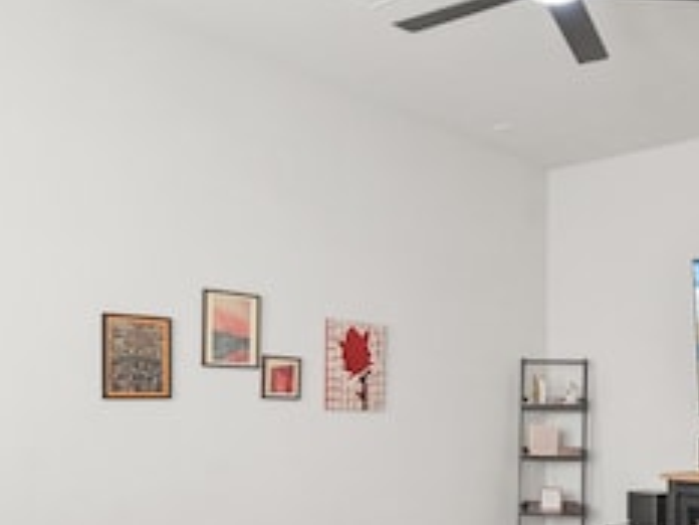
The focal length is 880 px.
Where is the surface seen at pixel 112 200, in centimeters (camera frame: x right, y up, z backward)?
(-101, 23, -436)

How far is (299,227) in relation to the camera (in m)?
4.98

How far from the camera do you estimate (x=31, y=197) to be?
4150 mm

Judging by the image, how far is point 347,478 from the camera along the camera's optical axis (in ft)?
16.3

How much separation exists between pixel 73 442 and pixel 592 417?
3422 millimetres

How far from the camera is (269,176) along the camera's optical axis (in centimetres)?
490

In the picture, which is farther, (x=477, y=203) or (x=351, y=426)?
(x=477, y=203)

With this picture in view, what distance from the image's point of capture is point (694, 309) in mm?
5352

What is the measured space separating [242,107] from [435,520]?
261cm

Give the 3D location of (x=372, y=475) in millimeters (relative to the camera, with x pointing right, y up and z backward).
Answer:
(138, -1244, -5077)

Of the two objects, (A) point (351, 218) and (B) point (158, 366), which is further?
(A) point (351, 218)

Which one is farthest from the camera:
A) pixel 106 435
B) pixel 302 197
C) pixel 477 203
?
pixel 477 203

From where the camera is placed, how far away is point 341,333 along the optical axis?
5.06 meters

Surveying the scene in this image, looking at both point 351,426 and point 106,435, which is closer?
point 106,435

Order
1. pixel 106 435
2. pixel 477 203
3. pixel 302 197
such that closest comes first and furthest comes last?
pixel 106 435 < pixel 302 197 < pixel 477 203

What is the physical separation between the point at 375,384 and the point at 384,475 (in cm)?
54

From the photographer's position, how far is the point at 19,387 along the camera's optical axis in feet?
13.1

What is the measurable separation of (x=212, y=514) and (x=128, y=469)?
486 mm

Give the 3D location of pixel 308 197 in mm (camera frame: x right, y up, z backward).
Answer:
(-178, 320, -5041)

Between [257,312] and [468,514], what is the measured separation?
1971 mm

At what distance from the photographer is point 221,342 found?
4.59 m

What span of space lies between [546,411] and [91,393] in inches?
122

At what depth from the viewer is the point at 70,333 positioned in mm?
4147
